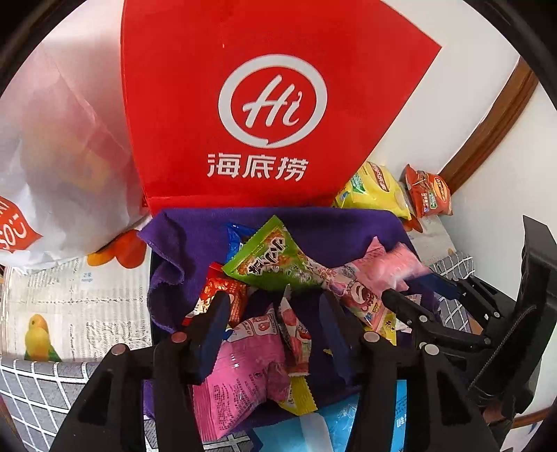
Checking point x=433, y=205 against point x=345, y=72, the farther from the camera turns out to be point x=433, y=205.
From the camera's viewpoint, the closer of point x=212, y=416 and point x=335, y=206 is point x=212, y=416.
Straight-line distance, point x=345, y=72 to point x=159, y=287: 23 cm.
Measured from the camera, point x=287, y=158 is 19 cm away.
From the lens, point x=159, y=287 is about 16 cm away.
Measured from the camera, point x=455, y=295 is 15 cm away.
